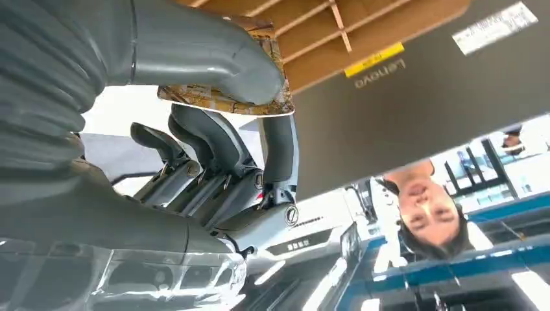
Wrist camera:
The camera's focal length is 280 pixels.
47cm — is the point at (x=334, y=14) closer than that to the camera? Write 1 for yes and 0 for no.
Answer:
1
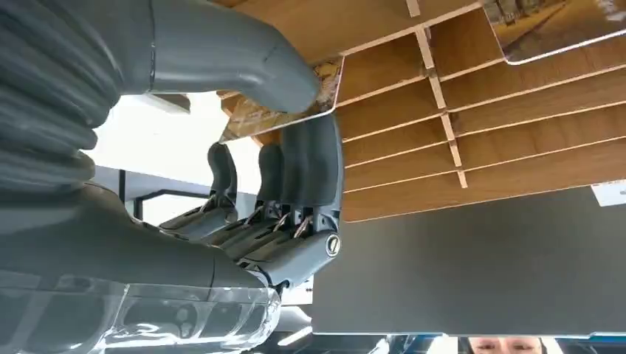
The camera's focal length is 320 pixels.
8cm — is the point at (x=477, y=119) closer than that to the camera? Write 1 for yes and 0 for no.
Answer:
0
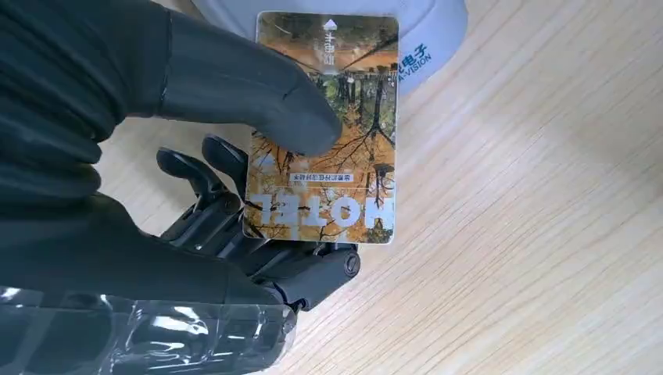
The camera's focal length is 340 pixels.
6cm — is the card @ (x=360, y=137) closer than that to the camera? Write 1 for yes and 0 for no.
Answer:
0
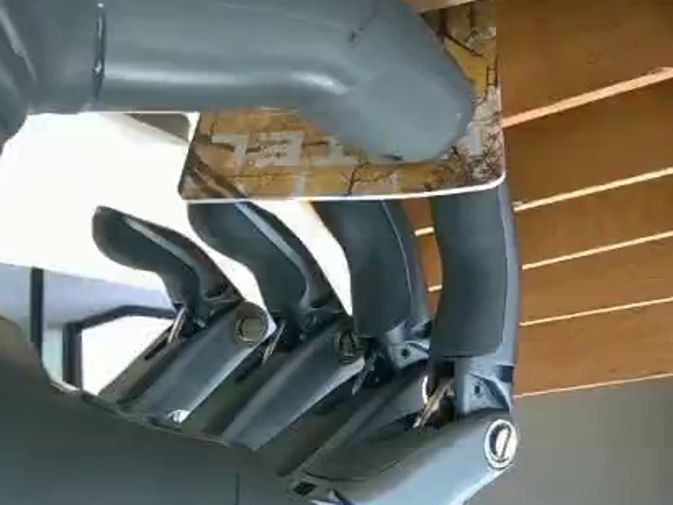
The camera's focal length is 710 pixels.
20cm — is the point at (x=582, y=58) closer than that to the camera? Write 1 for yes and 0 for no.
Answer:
1
